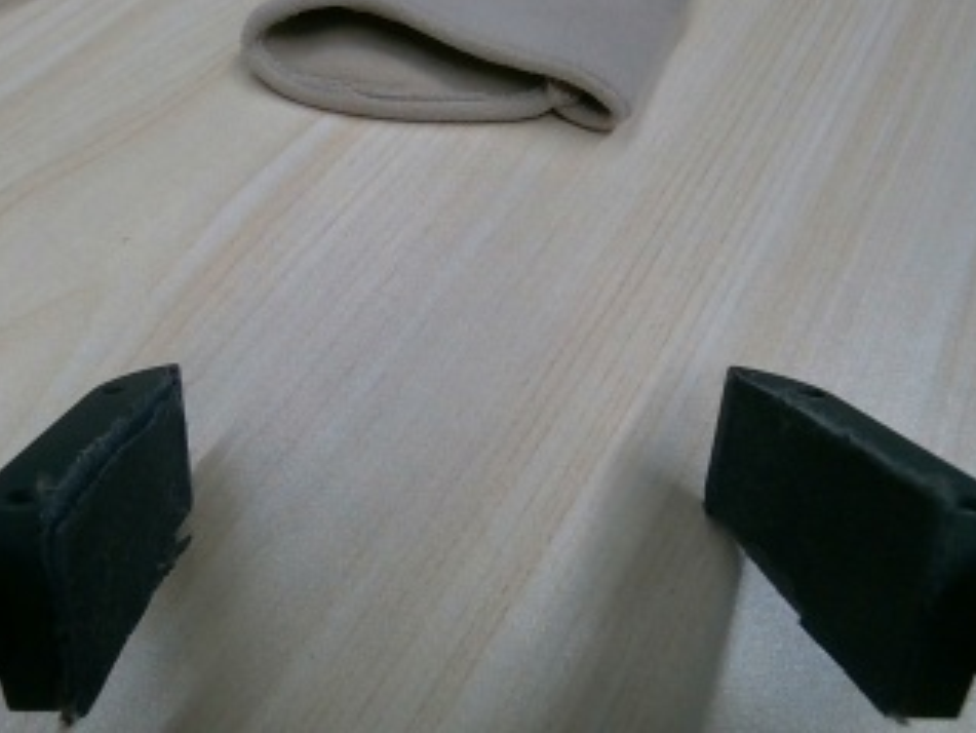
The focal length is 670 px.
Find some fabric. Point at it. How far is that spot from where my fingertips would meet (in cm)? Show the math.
Where the fingertips would meet: pixel (448, 408), depth ≈ 11.4 cm
Fabric: pixel (398, 56), depth ≈ 15.1 cm
Ahead = object depth − fingertip depth = 15.1 − 11.4 = 3.7 cm
Right of the fingertips ≈ -0.8 cm
Down from the fingertips ≈ -7.7 cm
Distance = √(ahead² + right² + down²) = √(3.7² + (-0.8)² + (-7.7)²) = 8.6 cm
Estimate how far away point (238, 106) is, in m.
0.14
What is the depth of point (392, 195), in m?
0.13
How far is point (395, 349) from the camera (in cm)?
11.7
